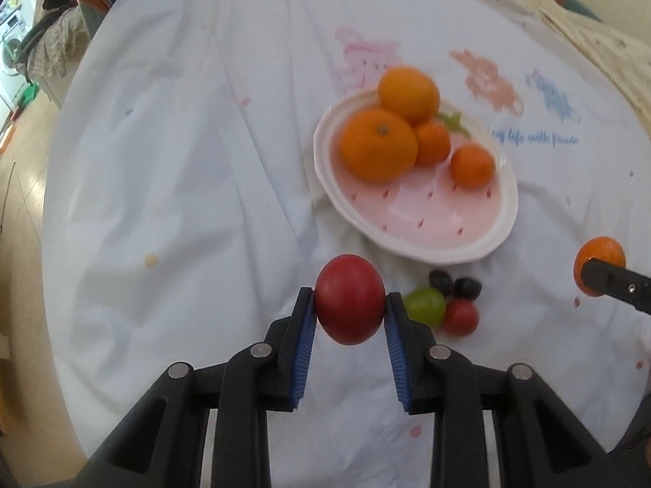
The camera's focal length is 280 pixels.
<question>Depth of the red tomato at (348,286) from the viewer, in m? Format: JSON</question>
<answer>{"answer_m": 0.109}</answer>
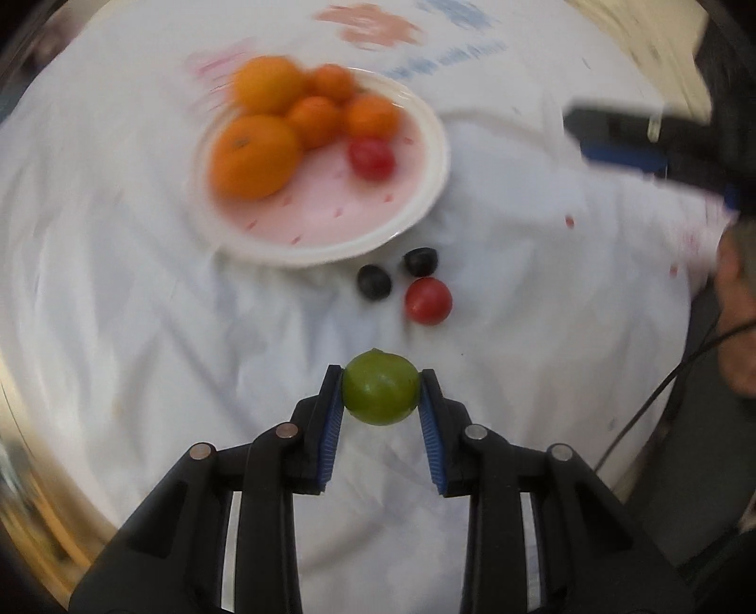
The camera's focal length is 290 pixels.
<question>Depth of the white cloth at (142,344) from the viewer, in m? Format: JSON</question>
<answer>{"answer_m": 0.156}</answer>
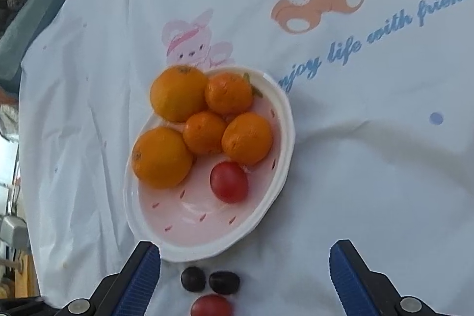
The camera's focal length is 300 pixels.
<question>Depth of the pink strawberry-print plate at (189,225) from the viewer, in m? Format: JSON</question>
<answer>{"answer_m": 0.277}</answer>
